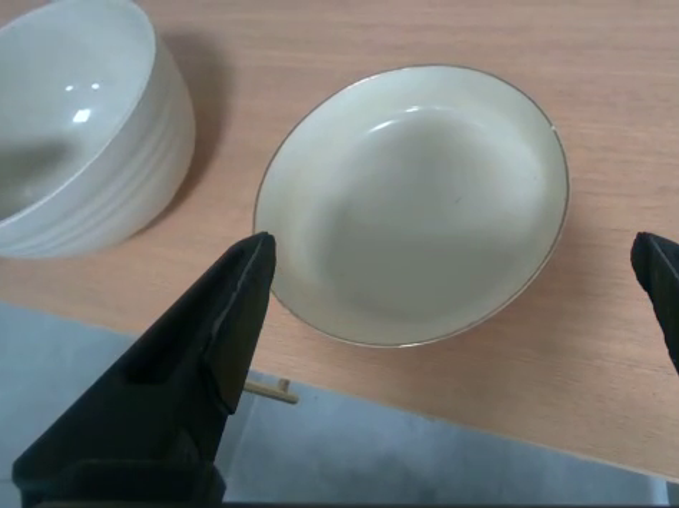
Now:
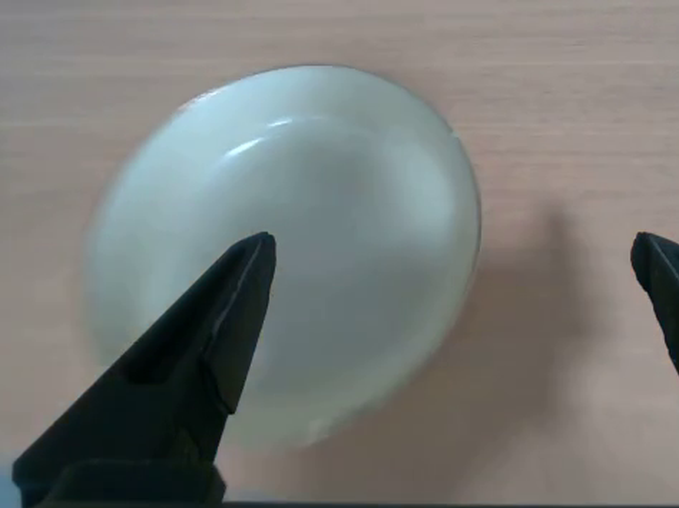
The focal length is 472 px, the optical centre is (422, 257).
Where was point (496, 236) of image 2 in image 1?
[579, 217]
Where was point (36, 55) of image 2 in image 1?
[215, 46]
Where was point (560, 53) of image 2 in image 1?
[654, 65]
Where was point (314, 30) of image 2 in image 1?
[437, 35]
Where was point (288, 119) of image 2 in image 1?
[415, 107]
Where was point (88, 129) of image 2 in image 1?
[253, 107]
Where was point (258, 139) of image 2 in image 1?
[390, 121]
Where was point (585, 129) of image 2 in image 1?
[669, 133]
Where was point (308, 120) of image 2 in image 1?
[429, 111]
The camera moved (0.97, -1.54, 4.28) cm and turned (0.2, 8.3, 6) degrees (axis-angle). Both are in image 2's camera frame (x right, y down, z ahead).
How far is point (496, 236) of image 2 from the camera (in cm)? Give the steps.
Match in image 1: (579, 217)
Lens distortion: small
With the camera's turn undone = (579, 217) rotated by (-0.2, -8.3, -6) degrees = (501, 208)
Parallax in y = 208 − 236 = -28 px
Pixels from centre = 208 − 257 = -49 px
Depth = (focal length × move down − pixels from centre × move ahead) / parallax = (472 × (-1.54) − (-49) × 4.28) / (-28) = (-726.88 − (-209.72)) / (-28) = -517.16 / (-28) = 18.5 cm
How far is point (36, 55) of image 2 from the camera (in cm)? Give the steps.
Match in image 1: (215, 46)
Lens distortion: small
With the camera's turn undone = (215, 46) rotated by (-0.2, -8.3, -6) degrees = (104, 59)
Parallax in x = 104 − 36 = 68 px
Pixels from centre = 104 − 422 = -318 px
Depth = (focal length × move right − pixels from centre × move ahead) / parallax = (472 × 0.97 − (-318) × 4.28) / 68 = (457.84 − (-1361.04)) / 68 = 1818.88 / 68 = 26.7 cm
